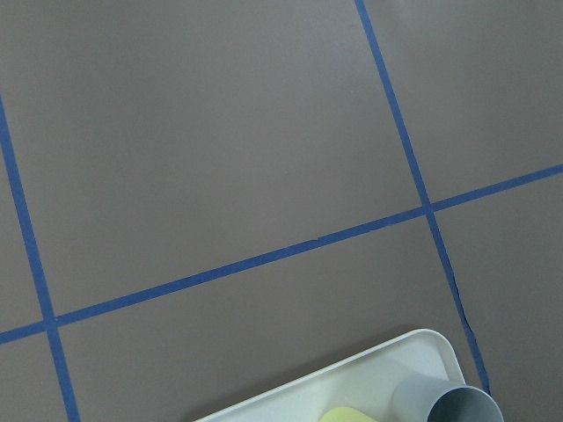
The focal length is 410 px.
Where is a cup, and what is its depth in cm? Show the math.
Location: (423, 399)
Edges: (392, 398), (491, 398)
Apparent size = 491 - 392 = 99 px
Actual size ≈ 9.4 cm
Distance = focal length × actual size / apparent size = 410 × 9.4 / 99 = 38.9 cm
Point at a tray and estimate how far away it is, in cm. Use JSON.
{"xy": [361, 381], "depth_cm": 41.7}
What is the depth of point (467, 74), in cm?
48.6
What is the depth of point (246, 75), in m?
0.443
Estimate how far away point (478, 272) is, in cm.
45.5
